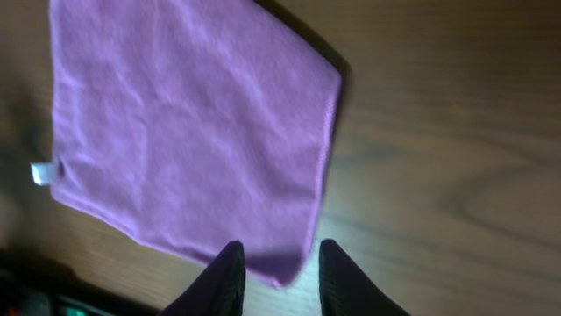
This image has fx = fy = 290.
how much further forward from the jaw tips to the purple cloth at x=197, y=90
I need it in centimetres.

18

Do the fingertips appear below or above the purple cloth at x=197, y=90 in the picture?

below

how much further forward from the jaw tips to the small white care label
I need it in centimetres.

19

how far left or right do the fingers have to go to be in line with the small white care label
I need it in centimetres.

25 left

